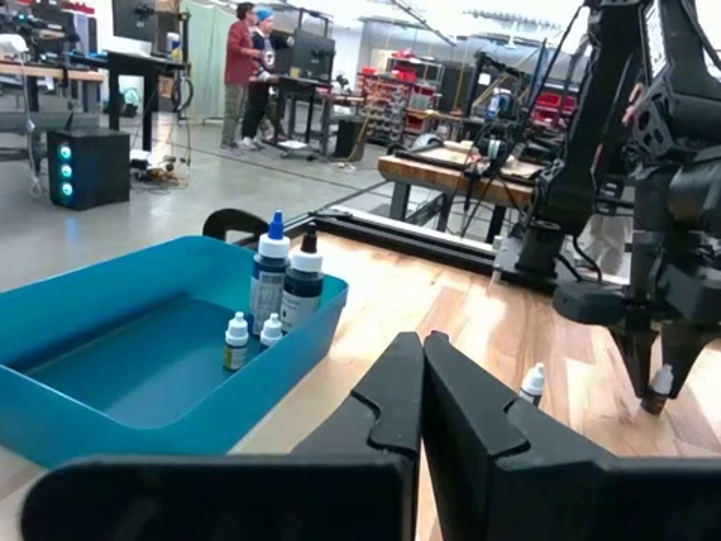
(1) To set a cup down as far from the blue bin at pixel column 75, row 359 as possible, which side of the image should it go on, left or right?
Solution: Right
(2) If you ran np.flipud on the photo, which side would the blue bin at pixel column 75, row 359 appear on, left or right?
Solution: Left
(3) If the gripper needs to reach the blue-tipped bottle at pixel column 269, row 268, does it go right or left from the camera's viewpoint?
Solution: Left
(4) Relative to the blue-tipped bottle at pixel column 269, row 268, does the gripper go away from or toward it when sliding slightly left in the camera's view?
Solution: Toward
